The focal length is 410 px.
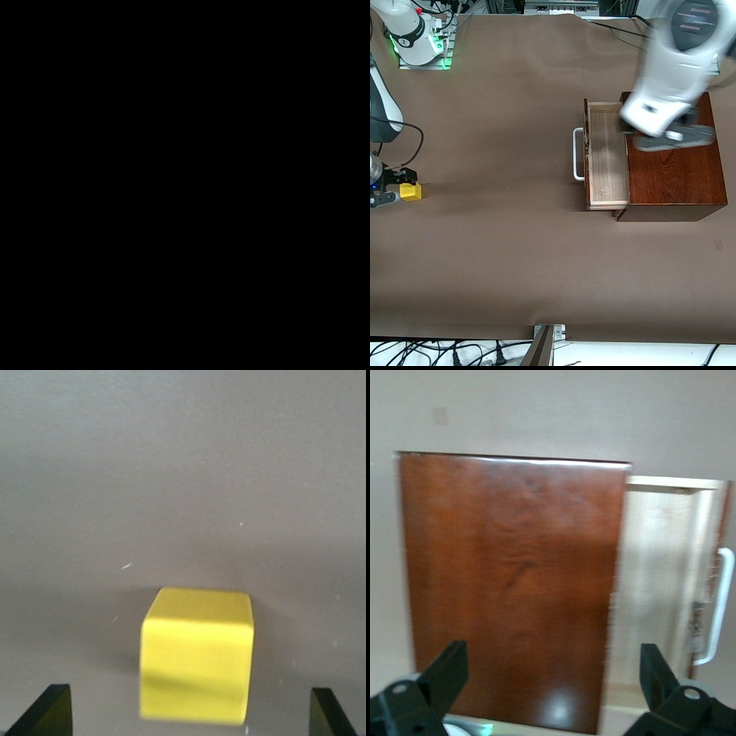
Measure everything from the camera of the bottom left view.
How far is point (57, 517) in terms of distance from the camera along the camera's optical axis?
0.228 metres

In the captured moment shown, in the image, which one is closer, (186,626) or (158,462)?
(186,626)

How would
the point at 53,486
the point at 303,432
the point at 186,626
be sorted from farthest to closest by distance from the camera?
the point at 53,486
the point at 303,432
the point at 186,626

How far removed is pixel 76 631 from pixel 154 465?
10.6 centimetres

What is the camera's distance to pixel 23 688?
0.833 feet

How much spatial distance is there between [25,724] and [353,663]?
175 mm

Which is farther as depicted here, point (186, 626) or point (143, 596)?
point (143, 596)

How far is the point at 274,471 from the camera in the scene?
20.7cm

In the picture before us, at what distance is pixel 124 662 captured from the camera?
24.2 cm

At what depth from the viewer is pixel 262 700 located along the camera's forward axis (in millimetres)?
236

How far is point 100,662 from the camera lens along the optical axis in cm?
24.4

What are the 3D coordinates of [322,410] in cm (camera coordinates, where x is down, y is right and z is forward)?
(-7.2, 7.0, 19.8)

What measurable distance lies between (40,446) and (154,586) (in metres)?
0.095

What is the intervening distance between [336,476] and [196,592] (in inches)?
3.78

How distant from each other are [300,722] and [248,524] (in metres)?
0.123

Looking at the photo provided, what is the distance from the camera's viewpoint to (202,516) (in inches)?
8.56

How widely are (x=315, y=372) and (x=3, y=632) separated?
224 mm

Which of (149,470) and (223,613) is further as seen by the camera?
(149,470)

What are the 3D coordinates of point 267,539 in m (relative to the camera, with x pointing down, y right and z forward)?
(-0.007, 0.046, 0.215)

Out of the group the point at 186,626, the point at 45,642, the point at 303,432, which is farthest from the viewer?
the point at 45,642

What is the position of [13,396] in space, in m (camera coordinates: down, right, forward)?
(-0.081, -0.087, 0.217)

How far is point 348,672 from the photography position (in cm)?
22.5

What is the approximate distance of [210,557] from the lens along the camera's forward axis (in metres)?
0.222
